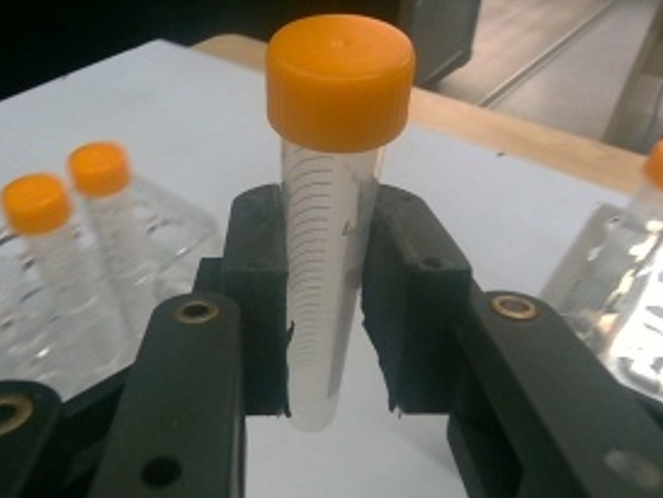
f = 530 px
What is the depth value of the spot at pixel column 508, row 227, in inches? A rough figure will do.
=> 14 inches.
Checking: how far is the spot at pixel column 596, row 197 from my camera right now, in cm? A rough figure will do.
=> 38 centimetres.
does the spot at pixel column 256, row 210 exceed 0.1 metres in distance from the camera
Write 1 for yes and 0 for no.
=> 0
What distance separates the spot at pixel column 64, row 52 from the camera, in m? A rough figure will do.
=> 0.97 metres.
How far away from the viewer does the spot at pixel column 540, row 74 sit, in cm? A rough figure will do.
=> 221 centimetres.
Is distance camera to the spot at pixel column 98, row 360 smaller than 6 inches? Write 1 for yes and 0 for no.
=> 0
